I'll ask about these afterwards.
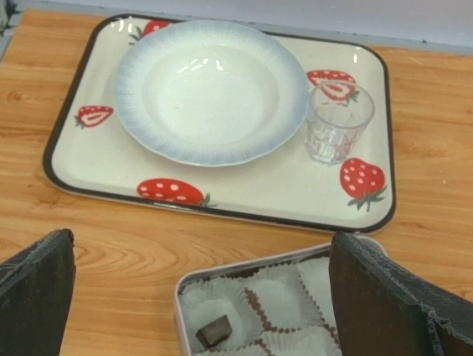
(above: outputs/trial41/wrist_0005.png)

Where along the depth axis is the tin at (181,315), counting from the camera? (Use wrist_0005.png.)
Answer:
43.1 centimeters
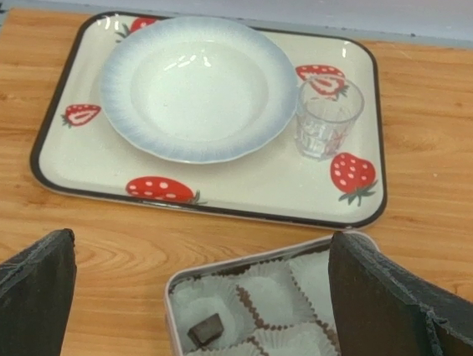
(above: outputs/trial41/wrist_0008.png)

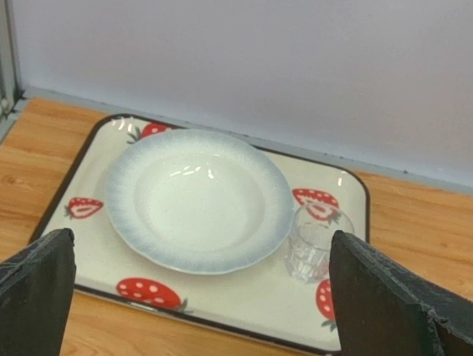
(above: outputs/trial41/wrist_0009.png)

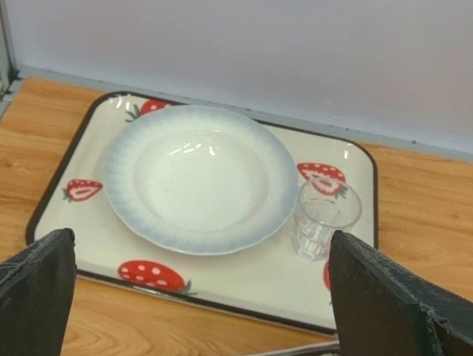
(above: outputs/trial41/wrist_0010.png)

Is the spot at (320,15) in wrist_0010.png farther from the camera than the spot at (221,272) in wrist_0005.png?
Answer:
yes
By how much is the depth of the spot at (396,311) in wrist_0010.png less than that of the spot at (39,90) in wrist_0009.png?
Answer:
64.6 centimeters
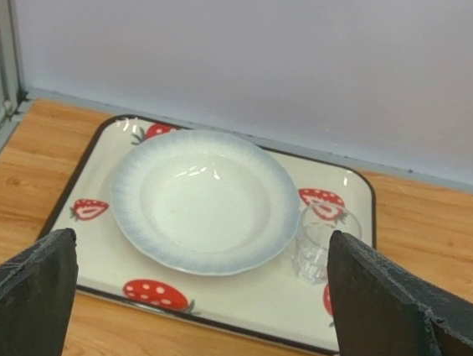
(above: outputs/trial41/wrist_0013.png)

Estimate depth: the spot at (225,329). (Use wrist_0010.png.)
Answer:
51.4 centimeters
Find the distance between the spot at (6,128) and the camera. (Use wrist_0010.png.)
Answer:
64.0 centimeters
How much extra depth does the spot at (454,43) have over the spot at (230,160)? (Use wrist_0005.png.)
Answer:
17.3 centimeters
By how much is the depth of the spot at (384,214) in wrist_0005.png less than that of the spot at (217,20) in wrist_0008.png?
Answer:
8.4 centimeters
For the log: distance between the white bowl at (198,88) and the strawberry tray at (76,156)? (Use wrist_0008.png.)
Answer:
15.2 centimeters
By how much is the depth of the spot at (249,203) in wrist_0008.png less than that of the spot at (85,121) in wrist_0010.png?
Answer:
10.9 centimeters
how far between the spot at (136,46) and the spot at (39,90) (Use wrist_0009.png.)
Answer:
16.6 centimeters
